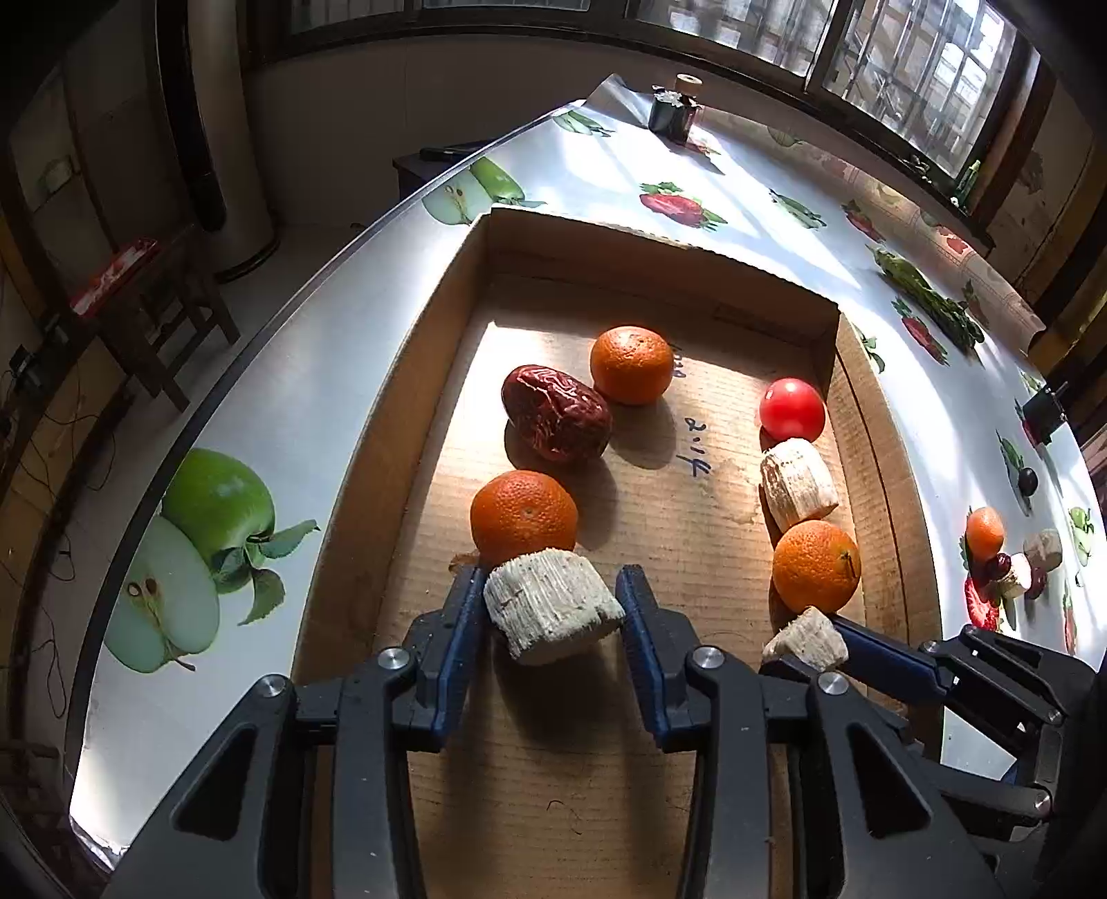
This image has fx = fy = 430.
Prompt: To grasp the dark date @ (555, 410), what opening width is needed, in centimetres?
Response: 2.8 centimeters.

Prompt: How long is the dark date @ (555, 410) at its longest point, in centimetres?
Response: 4.1 centimeters.

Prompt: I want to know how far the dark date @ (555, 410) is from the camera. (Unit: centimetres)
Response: 13.7 centimeters.

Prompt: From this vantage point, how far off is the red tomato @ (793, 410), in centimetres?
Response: 15.5 centimeters.

